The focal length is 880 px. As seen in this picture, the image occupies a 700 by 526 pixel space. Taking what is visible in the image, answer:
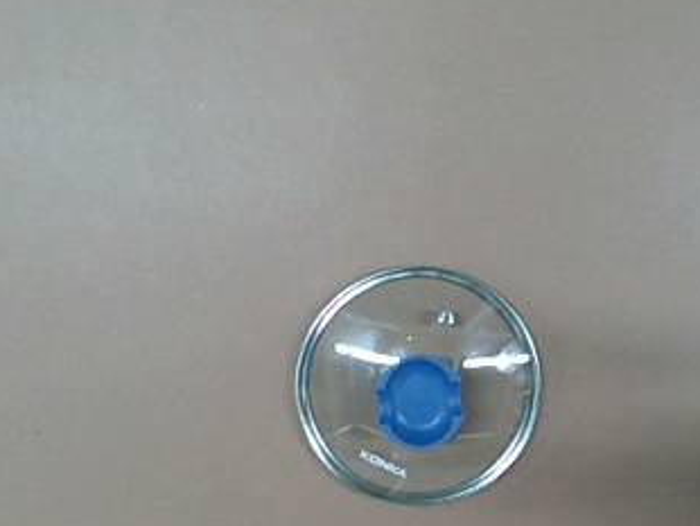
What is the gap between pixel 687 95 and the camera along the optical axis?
602 mm

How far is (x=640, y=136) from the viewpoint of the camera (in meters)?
0.60

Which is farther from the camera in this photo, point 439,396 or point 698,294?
point 698,294

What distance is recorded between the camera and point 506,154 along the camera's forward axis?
60.9cm

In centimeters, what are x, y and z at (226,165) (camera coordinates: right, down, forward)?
(-8.3, -6.5, 61.7)

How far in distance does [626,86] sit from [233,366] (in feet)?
1.09

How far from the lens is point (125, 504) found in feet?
2.06

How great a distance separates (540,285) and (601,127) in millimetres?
115

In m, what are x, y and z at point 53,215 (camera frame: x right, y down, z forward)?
(-0.204, -0.031, 0.624)

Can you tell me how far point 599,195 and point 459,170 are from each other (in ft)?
0.32

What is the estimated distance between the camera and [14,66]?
0.62 metres

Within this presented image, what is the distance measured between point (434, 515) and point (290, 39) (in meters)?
0.35

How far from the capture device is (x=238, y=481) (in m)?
0.62

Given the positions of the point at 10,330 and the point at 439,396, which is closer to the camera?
the point at 439,396

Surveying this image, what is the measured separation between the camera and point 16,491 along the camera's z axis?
2.075 feet

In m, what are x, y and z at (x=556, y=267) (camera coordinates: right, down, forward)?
(0.145, 0.004, 0.610)

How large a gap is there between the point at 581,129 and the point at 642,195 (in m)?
0.06

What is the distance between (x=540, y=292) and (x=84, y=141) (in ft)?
1.08

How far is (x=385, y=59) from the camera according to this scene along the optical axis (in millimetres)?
610

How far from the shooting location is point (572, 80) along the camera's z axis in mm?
605
